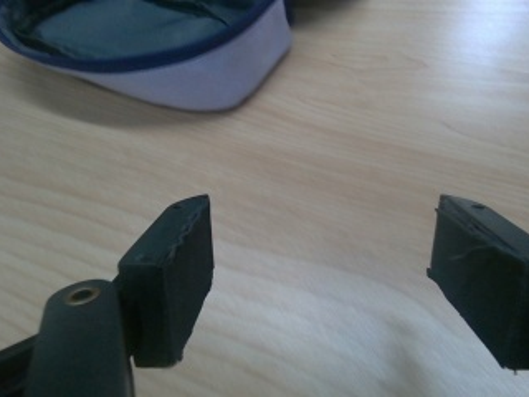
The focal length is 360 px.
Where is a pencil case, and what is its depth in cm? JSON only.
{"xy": [185, 53], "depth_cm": 18.2}
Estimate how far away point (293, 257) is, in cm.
15.6
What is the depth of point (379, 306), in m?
0.140
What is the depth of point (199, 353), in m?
0.137
